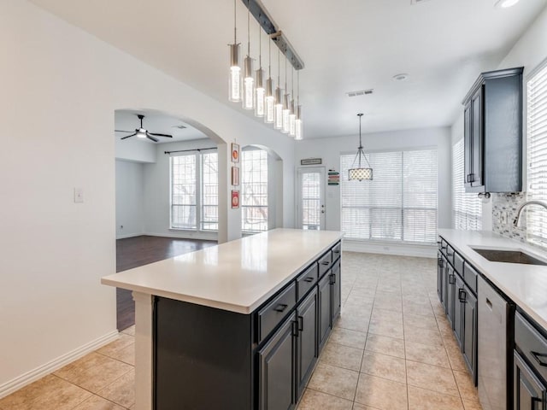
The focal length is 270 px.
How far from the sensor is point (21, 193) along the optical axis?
1.96 metres

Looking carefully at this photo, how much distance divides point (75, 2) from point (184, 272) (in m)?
2.19

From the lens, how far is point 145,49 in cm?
265

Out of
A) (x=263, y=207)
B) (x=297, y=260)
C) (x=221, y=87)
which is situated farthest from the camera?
(x=263, y=207)

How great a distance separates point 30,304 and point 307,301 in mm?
2067

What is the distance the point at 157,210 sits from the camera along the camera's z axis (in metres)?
8.70

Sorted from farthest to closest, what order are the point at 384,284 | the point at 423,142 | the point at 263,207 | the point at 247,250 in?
the point at 263,207, the point at 423,142, the point at 384,284, the point at 247,250

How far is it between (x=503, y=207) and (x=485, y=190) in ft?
2.12

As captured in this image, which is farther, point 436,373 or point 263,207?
point 263,207

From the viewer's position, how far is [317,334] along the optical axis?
209 cm

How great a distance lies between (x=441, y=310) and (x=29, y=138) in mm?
4414

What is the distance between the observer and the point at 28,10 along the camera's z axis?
6.53 ft

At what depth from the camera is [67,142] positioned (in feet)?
7.30

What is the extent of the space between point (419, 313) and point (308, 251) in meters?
2.03

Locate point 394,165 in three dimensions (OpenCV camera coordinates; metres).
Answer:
(2.80, -0.92, 6.21)

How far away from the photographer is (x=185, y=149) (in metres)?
8.17

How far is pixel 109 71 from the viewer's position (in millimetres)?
2535

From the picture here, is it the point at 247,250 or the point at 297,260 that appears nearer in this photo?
the point at 297,260

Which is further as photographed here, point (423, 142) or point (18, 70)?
point (423, 142)

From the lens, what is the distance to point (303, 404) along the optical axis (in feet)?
5.82

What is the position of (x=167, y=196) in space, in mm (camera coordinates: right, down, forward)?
(-3390, -259, 8539)

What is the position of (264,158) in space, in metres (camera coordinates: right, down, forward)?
(-0.25, -1.31, 7.56)

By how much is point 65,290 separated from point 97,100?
168cm
